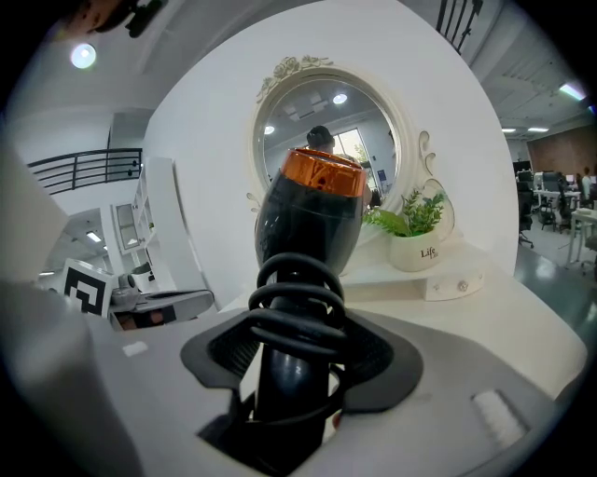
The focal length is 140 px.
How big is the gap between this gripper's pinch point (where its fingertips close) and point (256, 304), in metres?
0.029

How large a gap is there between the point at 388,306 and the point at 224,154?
34.07 inches

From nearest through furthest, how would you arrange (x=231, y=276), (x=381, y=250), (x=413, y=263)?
(x=413, y=263) < (x=381, y=250) < (x=231, y=276)

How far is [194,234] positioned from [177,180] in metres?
0.522

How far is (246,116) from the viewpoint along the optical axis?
45.5 centimetres

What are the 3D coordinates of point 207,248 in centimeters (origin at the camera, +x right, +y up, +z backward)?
(-66.3, -7.4, -93.7)

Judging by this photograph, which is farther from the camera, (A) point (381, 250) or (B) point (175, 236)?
(B) point (175, 236)

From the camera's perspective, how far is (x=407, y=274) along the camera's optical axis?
25.8 cm

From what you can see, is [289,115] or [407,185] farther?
[289,115]

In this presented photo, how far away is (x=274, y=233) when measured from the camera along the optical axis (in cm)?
9.5

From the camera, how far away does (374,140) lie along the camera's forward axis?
329 millimetres

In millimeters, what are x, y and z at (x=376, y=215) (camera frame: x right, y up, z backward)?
(202, 58, -328)

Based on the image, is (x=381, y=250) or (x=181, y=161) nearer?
(x=381, y=250)

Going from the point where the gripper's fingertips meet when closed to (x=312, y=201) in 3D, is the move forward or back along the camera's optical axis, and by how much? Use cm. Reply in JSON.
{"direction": "back", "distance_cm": 2.4}

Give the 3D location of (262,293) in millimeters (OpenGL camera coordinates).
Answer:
(-22, -36, -85)

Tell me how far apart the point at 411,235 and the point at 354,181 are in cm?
28.7

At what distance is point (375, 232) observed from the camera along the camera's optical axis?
0.358 metres

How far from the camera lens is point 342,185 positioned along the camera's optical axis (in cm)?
8.0

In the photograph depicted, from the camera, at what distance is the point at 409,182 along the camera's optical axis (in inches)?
11.49

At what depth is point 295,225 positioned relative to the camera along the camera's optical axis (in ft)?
0.293

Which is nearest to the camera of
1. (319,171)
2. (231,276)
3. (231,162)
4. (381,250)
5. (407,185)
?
(319,171)

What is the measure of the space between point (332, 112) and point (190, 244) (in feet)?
4.366

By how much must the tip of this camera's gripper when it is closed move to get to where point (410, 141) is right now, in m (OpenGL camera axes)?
(0.301, 0.305, -0.153)

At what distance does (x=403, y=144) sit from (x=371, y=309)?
1.428ft

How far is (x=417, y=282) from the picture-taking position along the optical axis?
0.286m

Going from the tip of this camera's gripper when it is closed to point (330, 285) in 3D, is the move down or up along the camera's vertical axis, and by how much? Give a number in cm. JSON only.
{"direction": "up", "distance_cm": 2.1}

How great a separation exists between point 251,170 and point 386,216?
1.518 feet
